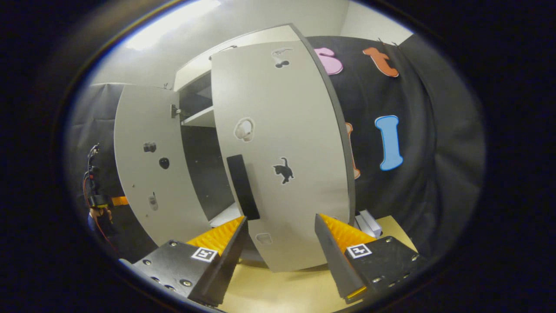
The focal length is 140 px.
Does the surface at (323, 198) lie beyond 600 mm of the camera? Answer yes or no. No.
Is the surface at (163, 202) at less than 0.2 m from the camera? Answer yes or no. No.
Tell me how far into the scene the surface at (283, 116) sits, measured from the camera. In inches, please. Estimated at 11.4 in.
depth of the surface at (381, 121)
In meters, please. The depth is 0.567 m.
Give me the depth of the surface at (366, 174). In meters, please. I'd say 0.645 m.
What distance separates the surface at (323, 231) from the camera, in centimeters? About 11.3 cm.
